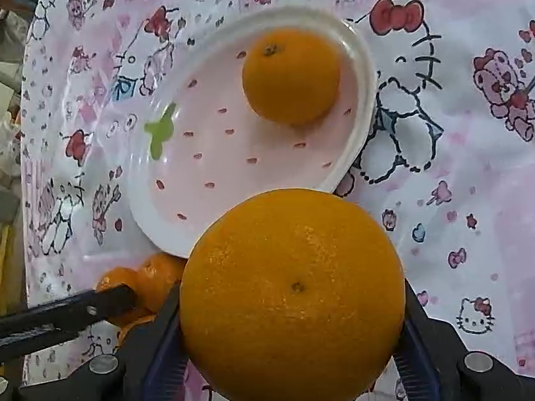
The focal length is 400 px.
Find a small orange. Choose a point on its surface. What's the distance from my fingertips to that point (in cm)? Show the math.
Where the fingertips would meet: at (294, 296), depth ≈ 12.9 cm
Small orange: at (293, 68), depth ≈ 22.3 cm
Ahead = object depth - fingertip depth = 22.3 - 12.9 = 9.4 cm
Right of the fingertips ≈ 0.1 cm
Down from the fingertips ≈ -10.6 cm
Distance = sqrt(ahead^2 + right^2 + down^2) = sqrt(9.4^2 + 0.1^2 + (-10.6)^2) = 14.2 cm
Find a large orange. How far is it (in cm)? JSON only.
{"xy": [293, 287], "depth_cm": 8.8}
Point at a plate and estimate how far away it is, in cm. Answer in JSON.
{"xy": [204, 155], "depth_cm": 29.7}
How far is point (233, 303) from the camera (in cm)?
8.8
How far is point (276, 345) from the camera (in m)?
0.084
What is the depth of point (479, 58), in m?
0.195
